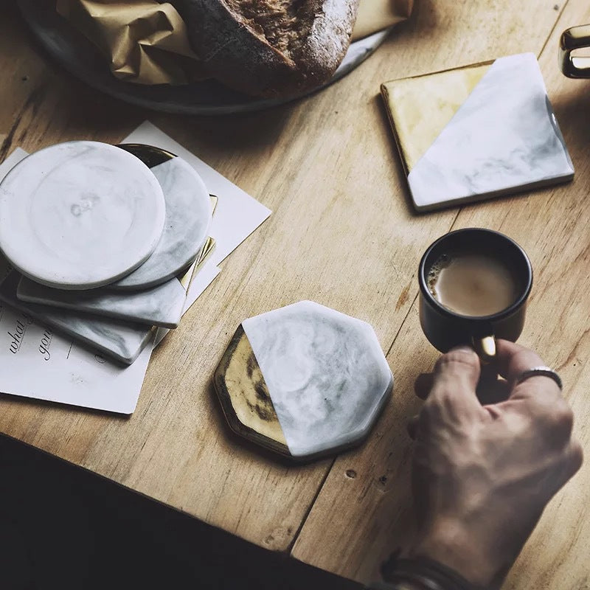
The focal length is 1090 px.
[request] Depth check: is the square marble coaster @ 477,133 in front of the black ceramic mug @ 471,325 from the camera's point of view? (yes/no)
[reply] No.
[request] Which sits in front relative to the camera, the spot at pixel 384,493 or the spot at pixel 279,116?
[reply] The spot at pixel 384,493.
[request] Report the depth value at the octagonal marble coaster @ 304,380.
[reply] Around 0.607 m.
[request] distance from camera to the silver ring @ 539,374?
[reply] Around 0.569 m.
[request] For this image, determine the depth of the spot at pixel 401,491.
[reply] Around 0.586 m.
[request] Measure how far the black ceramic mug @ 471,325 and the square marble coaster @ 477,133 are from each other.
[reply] Around 0.164 m.
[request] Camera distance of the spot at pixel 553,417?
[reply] Around 0.559 m.
